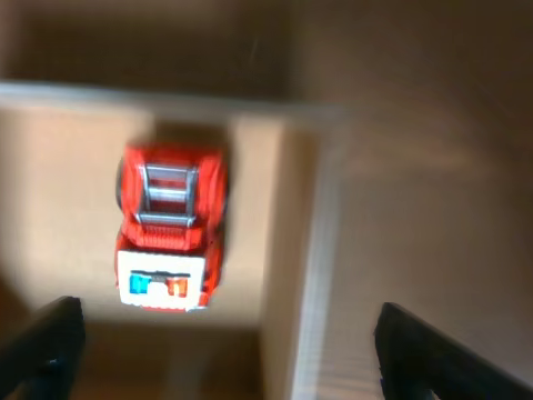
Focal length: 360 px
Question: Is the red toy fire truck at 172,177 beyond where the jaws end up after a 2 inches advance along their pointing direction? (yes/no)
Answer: yes

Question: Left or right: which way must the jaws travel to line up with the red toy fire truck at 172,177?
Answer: left

